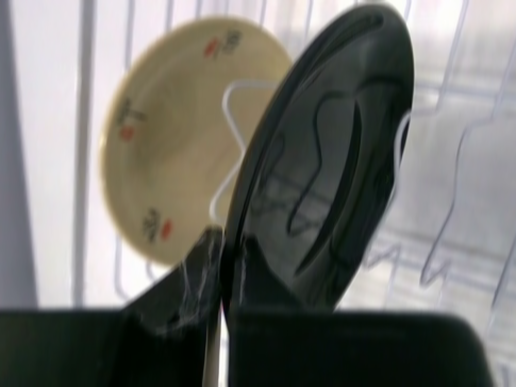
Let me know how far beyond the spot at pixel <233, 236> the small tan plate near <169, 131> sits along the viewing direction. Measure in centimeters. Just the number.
10.9
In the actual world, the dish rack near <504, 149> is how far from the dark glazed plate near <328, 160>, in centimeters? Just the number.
12.5
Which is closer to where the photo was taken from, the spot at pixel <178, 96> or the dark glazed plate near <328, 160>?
dark glazed plate near <328, 160>
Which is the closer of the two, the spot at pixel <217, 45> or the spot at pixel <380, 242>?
spot at pixel <217, 45>
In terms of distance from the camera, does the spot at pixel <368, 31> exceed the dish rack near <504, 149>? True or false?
False.
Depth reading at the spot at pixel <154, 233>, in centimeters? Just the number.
24.5
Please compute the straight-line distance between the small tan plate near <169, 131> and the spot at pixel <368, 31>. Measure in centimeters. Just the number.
11.7
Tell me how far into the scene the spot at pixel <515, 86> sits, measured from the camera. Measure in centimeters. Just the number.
23.9
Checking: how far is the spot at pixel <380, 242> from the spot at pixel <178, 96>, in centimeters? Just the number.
16.8
